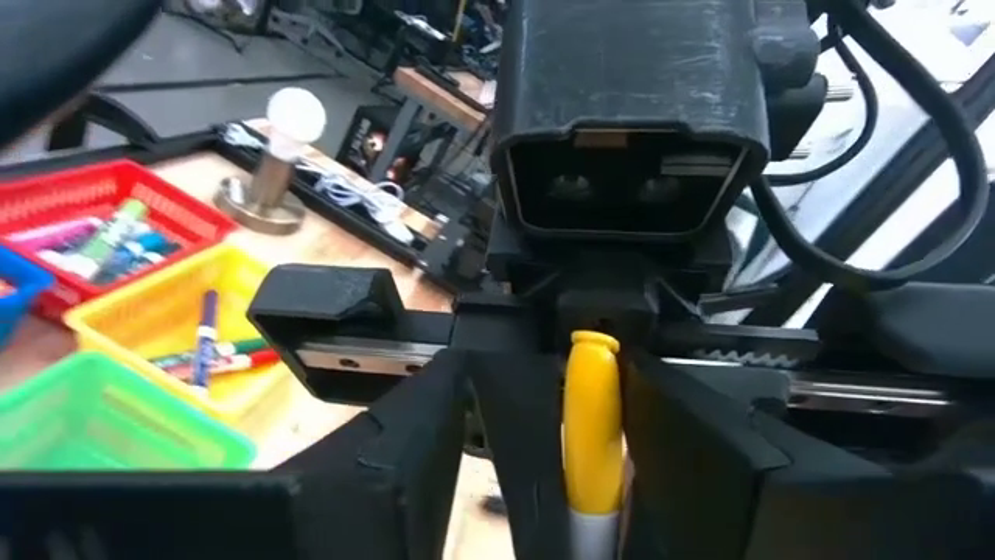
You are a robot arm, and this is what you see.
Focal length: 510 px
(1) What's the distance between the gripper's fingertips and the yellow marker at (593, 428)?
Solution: 0.016 metres
